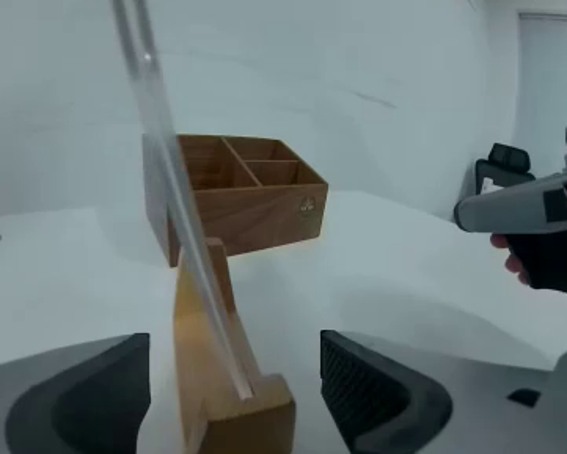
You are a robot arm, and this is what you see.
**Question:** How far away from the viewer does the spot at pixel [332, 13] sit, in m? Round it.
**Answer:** Approx. 0.62 m.

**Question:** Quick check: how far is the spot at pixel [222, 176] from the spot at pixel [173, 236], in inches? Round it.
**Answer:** Approx. 5 in.

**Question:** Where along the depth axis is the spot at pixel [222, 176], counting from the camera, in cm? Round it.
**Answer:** Approx. 29 cm.

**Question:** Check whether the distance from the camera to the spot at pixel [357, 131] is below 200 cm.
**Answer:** Yes.

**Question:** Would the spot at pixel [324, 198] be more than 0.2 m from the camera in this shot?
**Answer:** Yes.

